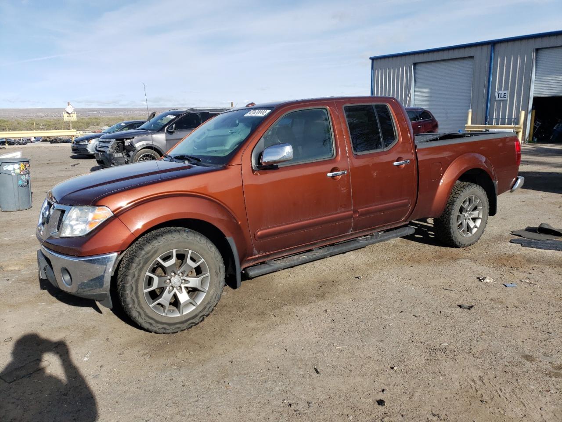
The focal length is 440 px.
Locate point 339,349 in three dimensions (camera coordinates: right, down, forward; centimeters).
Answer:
(44, 104, 333)

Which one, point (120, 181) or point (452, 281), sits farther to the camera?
point (452, 281)

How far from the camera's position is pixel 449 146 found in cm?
529

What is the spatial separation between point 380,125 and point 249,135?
5.36ft

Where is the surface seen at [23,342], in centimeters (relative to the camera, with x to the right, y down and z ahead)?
(-205, 105, 354)

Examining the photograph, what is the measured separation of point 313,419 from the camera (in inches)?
101

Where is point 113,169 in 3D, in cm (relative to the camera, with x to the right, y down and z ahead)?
(-166, -41, 441)

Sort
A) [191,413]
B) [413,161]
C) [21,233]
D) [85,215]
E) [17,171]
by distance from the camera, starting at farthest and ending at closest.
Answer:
[17,171] > [21,233] > [413,161] > [85,215] > [191,413]

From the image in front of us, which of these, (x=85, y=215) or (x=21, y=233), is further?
(x=21, y=233)

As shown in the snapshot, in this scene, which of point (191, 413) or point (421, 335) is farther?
point (421, 335)

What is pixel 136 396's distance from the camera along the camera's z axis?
9.36 feet

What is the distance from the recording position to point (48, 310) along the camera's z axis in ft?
13.5

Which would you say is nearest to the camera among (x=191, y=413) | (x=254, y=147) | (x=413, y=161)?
(x=191, y=413)

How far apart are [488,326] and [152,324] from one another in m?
2.70

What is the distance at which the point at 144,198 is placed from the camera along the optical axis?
348 cm

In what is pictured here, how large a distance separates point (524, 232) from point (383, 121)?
291 centimetres

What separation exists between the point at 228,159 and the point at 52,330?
6.82ft

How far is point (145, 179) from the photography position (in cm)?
371

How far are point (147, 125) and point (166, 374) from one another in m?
10.3

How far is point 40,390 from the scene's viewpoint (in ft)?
9.57

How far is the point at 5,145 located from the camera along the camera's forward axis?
28359 millimetres

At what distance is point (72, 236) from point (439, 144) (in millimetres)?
4051

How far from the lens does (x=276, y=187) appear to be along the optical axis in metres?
4.05
